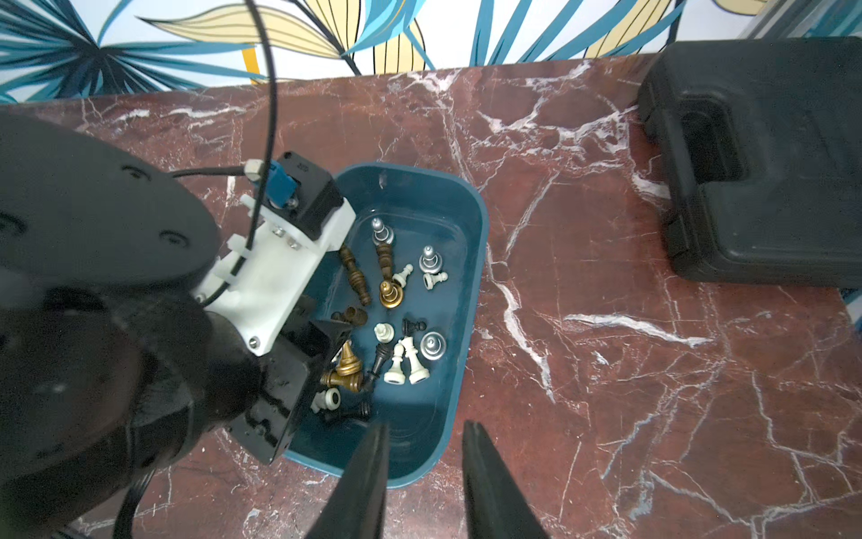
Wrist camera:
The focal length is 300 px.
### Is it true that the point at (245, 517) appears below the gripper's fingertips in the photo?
yes

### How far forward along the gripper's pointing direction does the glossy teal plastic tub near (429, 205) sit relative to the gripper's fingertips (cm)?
26.9 cm

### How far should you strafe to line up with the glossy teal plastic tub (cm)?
right 0.4 cm

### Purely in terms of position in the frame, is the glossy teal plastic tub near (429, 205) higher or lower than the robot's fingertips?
higher

